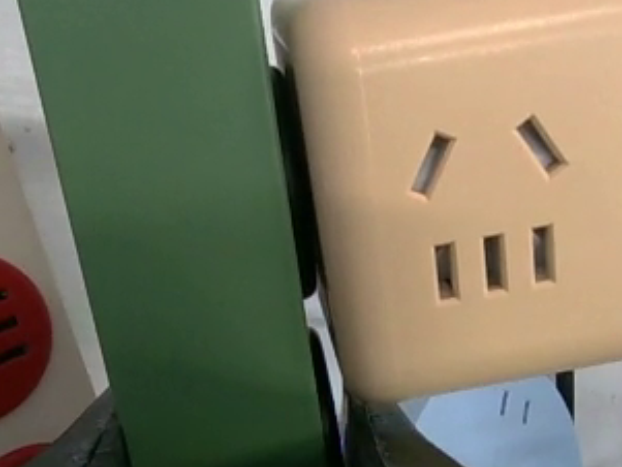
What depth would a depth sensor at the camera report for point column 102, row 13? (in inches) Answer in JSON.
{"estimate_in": 3.6}

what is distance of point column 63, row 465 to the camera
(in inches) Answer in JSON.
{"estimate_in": 3.8}

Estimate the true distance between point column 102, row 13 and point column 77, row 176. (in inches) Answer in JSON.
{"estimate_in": 0.8}

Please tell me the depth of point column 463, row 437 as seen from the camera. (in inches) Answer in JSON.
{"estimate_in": 9.9}

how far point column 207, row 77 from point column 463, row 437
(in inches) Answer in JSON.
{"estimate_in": 7.4}

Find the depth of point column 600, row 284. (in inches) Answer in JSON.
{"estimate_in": 4.0}

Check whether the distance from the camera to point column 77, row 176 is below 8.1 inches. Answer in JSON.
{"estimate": true}

